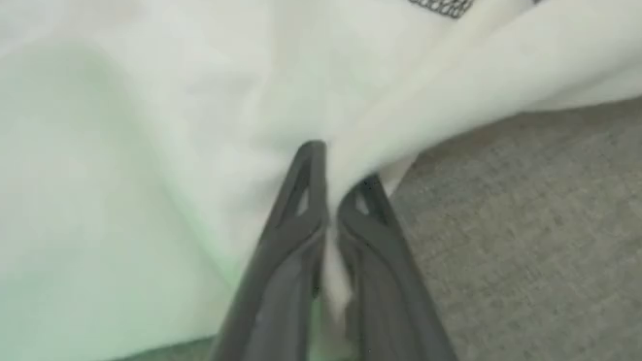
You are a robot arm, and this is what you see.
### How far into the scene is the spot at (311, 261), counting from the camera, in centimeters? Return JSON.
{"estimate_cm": 7.9}

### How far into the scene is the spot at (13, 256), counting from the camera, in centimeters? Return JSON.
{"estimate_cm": 9.8}

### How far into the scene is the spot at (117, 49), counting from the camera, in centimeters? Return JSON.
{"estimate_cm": 10.7}

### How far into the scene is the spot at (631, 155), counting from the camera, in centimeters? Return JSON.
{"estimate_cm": 9.9}

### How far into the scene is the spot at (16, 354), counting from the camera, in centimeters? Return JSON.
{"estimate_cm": 9.5}

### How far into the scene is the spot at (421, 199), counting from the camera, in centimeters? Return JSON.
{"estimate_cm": 9.9}

